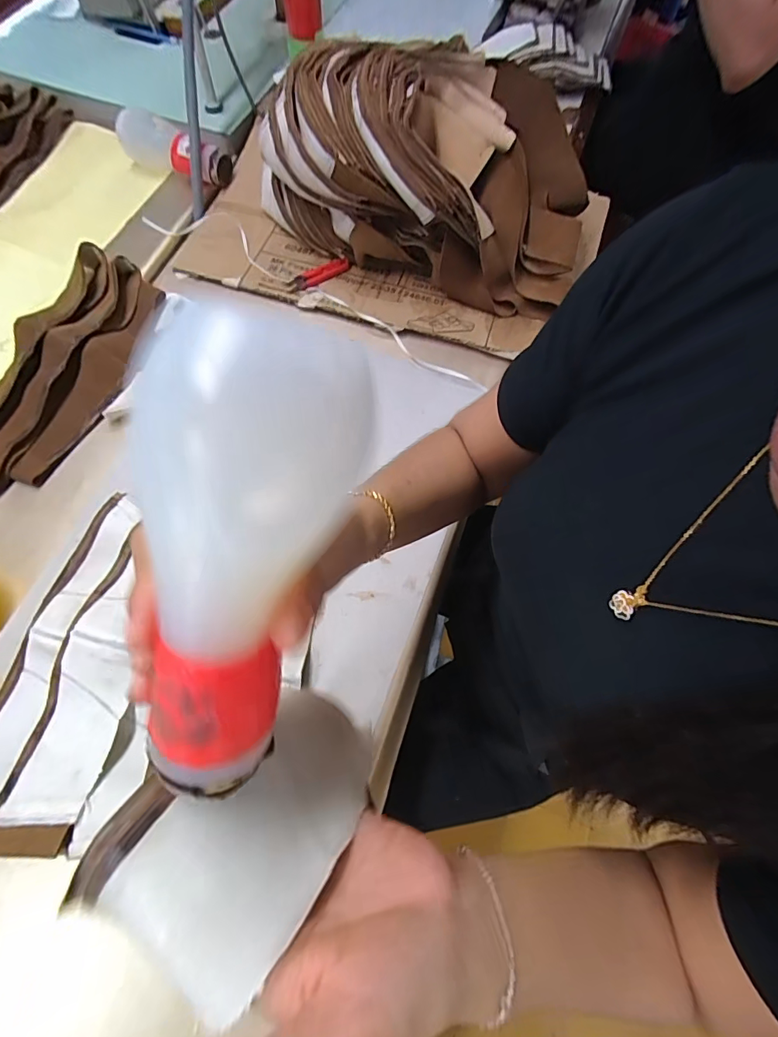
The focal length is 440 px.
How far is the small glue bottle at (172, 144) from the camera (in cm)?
69.9
